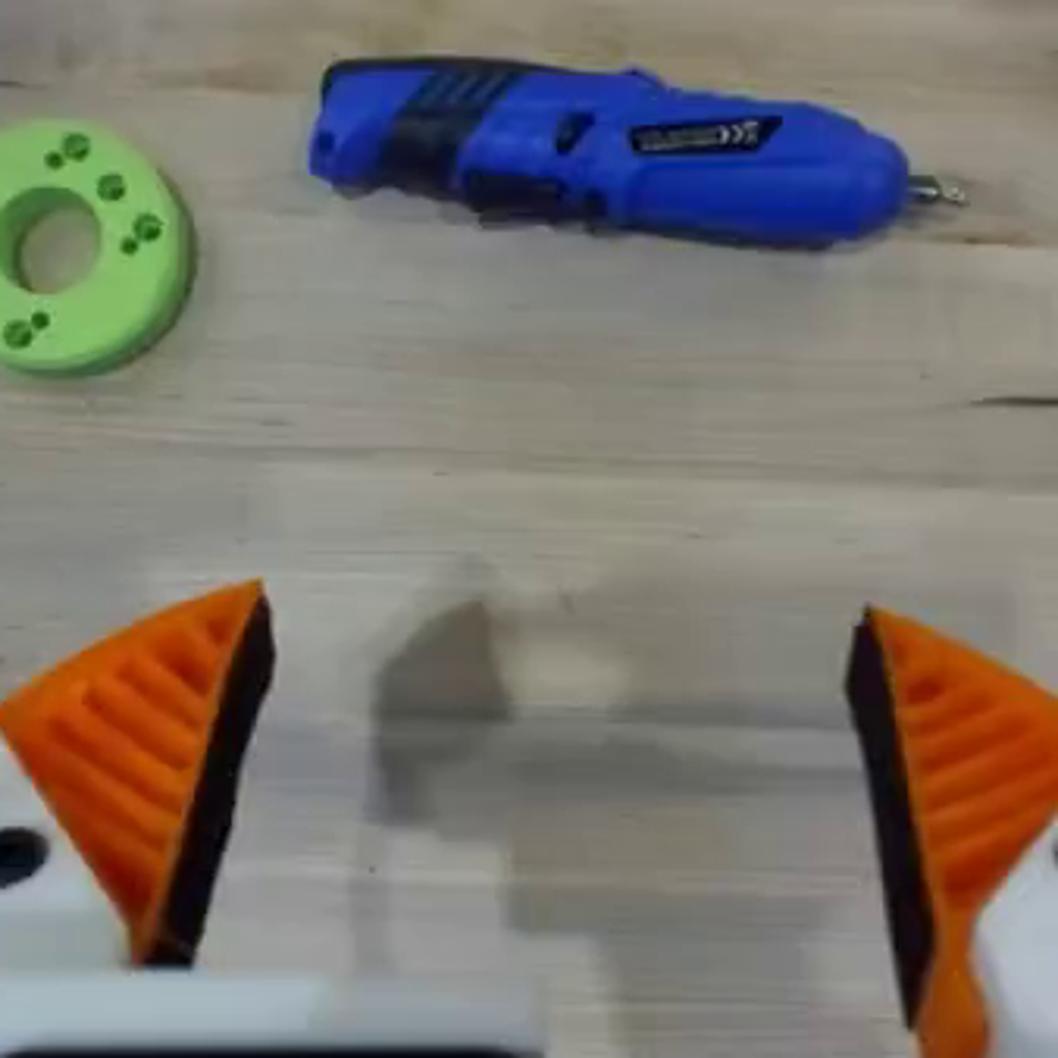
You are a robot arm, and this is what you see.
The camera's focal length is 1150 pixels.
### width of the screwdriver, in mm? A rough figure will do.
52 millimetres wide.

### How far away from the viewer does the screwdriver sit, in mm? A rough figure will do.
384 millimetres from the camera.

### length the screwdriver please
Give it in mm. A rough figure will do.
Somewhere around 231 millimetres.

